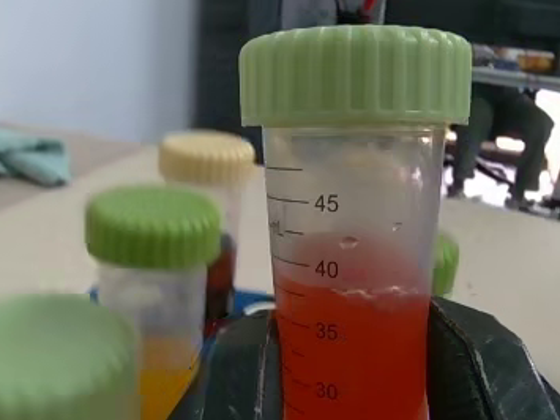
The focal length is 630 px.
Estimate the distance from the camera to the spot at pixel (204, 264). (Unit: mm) Around 162 millimeters.
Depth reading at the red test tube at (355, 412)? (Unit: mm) Around 90 millimeters.
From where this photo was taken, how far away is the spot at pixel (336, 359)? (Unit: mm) Around 88 millimeters.
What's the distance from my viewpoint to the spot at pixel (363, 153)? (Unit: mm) Around 83 millimeters.
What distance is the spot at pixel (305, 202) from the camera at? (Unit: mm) Around 87 millimeters.
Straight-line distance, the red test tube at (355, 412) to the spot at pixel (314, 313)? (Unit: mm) Around 17 millimeters.
